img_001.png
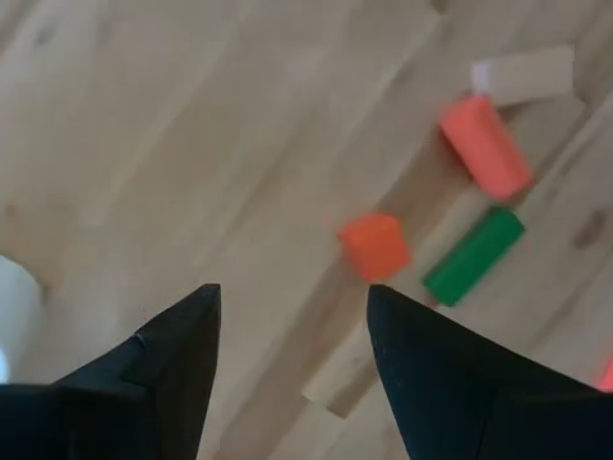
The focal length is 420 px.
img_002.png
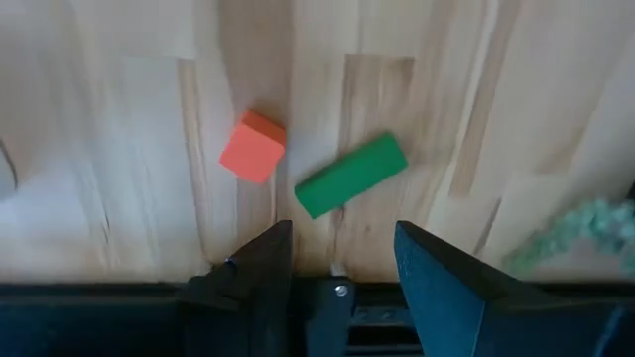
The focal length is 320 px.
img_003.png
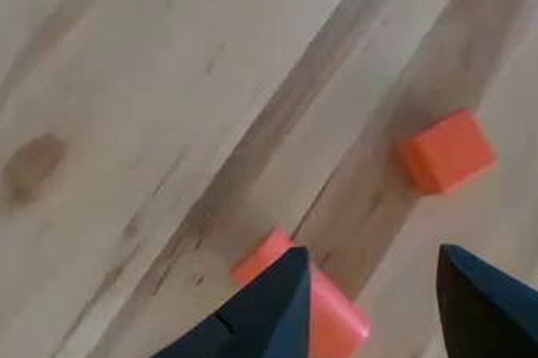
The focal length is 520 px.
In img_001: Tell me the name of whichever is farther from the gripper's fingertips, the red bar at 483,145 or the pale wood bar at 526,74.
The pale wood bar
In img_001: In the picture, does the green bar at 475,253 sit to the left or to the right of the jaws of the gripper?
Right
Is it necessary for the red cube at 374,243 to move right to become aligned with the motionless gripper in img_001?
No
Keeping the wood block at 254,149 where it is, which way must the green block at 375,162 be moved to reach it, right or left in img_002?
Left
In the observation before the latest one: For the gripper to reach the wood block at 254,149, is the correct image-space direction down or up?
Up
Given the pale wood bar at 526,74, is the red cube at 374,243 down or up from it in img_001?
Down
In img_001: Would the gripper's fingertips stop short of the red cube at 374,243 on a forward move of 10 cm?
Yes
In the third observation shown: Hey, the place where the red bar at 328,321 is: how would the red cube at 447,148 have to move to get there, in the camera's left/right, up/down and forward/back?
5.4 cm left, 7.6 cm down and 1.2 cm back
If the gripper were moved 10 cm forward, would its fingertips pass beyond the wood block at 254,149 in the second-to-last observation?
Yes
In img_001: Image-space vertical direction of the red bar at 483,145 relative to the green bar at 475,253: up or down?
Up
